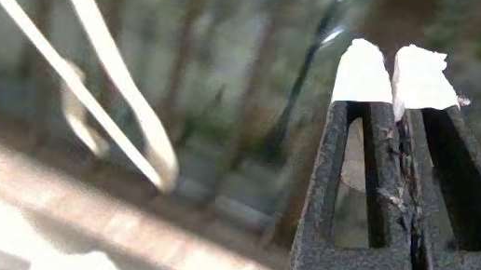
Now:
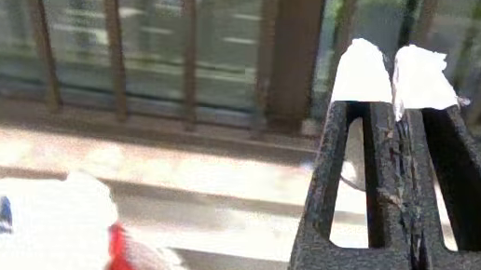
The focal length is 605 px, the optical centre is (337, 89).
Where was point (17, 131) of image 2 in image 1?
[53, 178]
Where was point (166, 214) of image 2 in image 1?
out of view
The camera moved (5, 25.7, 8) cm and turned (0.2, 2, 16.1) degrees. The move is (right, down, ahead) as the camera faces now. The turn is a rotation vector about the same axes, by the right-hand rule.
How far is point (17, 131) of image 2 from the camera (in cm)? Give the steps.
Match in image 1: (53, 178)
Lens distortion: small
Without the rotation = (53, 178) rotated by (-0.2, -2, -16.1) degrees = (64, 261)
Parallax in y = 261 - 131 = 130 px
Pixels from centre = 261 - 89 = 172 px
Depth = (focal length · move down - pixels from centre · move ahead) / parallax = (605 · 25.7 - 172 · 8) / 130 = (15548.5 - 1376) / 130 = 14172.5 / 130 = 109.0 cm
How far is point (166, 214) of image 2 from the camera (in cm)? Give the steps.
Match in image 1: out of view, so can't triangulate
Depth ≈ 114.3 cm
